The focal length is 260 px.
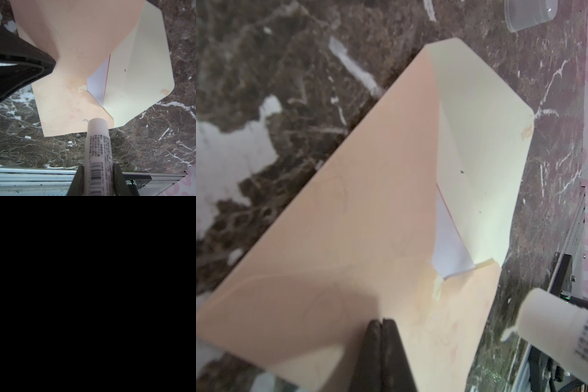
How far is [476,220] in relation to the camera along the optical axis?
157mm

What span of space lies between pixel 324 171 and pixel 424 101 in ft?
0.183

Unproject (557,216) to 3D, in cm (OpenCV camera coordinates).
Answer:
(22.0, 2.5, 36.2)

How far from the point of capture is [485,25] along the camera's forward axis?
14.9 cm

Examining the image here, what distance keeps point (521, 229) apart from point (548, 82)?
0.475 ft

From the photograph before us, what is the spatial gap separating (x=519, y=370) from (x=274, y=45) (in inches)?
13.13

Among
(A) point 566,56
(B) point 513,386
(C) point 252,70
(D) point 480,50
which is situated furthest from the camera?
(A) point 566,56

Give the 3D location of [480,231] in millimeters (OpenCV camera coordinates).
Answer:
(53, 20, 163)

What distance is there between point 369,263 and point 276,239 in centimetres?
3.5

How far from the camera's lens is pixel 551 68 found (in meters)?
0.273

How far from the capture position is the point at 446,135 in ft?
0.407

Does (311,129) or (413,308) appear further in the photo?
(413,308)

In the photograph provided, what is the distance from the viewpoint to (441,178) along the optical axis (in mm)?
123

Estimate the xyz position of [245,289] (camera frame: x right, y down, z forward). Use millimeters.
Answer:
(-36, 21, 63)

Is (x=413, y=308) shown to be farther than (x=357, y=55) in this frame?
Yes

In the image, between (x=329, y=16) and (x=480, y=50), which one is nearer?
(x=329, y=16)

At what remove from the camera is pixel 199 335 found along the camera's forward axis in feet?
0.186

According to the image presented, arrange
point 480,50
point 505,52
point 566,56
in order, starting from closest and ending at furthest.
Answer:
point 480,50 → point 505,52 → point 566,56

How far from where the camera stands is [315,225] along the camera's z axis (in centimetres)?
7.5

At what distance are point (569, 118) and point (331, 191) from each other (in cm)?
40.9

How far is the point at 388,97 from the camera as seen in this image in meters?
0.094

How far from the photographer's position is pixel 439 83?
0.383ft

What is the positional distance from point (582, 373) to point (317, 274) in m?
0.109
